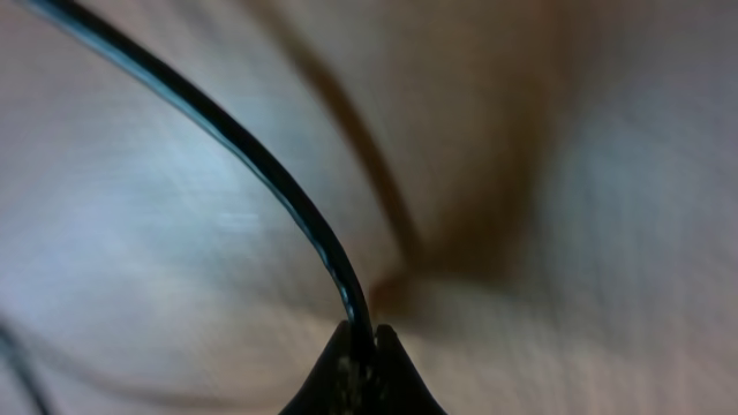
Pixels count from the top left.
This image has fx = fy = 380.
Depth to the spot at pixel (235, 144), please. (in centimetres) Roughly is fine. Leave out the unit.
8
Depth to the spot at pixel (156, 330), please. (in centimetres) Roughly is fine. Leave out the unit.
12
Depth to the spot at pixel (377, 333), please. (in centimetres) Roughly is fine. Leave out the unit.
8
Depth to the spot at pixel (52, 326), please. (in centimetres) Roughly is fine. Leave out the unit.
13
